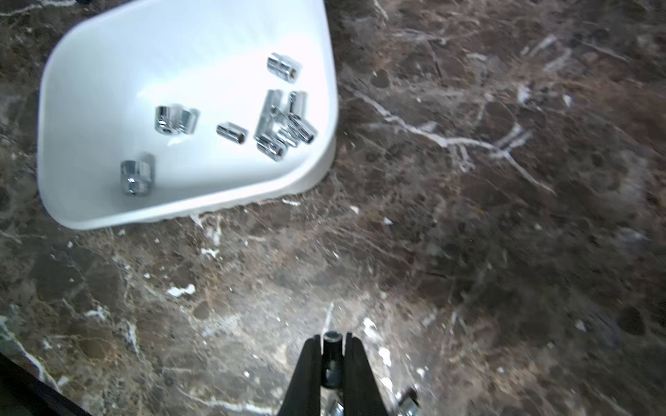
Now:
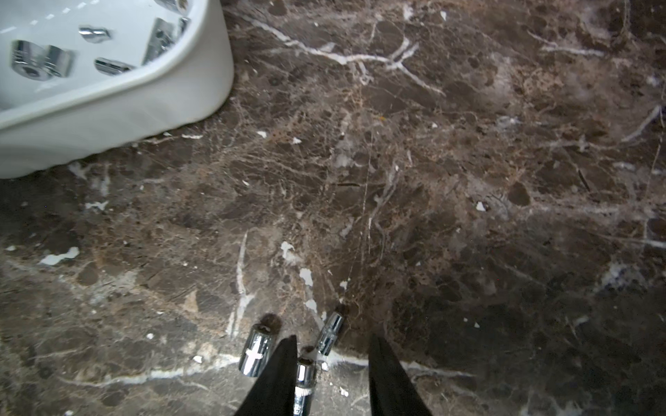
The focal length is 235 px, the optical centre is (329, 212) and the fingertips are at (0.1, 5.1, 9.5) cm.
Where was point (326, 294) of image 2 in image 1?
[402, 377]
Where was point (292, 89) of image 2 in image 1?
[387, 167]
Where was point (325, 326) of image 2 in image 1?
[399, 408]
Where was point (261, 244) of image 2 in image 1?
[345, 315]
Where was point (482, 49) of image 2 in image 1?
[610, 145]
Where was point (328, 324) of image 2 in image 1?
[403, 407]
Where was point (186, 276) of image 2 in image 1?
[279, 330]
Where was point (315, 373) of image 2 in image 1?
out of view
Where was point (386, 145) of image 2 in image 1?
[480, 240]
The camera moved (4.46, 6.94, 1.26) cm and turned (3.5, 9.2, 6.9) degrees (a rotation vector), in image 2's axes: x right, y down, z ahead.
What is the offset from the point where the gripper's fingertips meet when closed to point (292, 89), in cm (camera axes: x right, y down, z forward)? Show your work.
Match in image 1: (387, 167)
Lens distortion: small
Without the rotation = (387, 167) rotated by (-3.5, -9.2, -6.9) degrees = (343, 178)
Shift in y = 178 − 89 = 89 px
Pixels from centre = 178 − 212 = -34 px
Depth = (focal length × move down − pixels from centre × move ahead) ÷ shift = (235 × 6.94 − (-34) × 1.26) ÷ 89 = (1630.9 − (-42.84)) ÷ 89 = 1673.74 ÷ 89 = 18.8 cm
Right of the camera ≈ -3.0 cm
Down from the camera ≈ -9.2 cm
Offset = (right, down, depth) − fingertips = (-3.0, -9.2, 18.8) − (0.1, 5.1, 9.5) = (-3.1, -14.3, 9.3) cm
If I closed now, would that point be between the fingertips? no
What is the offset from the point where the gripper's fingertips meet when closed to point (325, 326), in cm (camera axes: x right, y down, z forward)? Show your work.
Match in image 1: (399, 408)
Lens distortion: small
Without the rotation = (399, 408) rotated by (-3.5, -9.2, -6.9) degrees = (386, 416)
Shift in y = 416 − 326 = 90 px
Pixels from centre = 416 − 212 = 204 px
Depth = (focal length × move down − pixels from centre × move ahead) ÷ shift = (235 × 6.94 − 204 × 1.26) ÷ 90 = (1630.9 − 257.04) ÷ 90 = 1373.86 ÷ 90 = 15.3 cm
Right of the camera ≈ -0.3 cm
Down from the camera ≈ 6.9 cm
Offset = (right, down, depth) − fingertips = (-0.3, 6.9, 15.3) − (0.1, 5.1, 9.5) = (-0.4, 1.8, 5.8) cm
If I closed now, would that point be between the fingertips? no
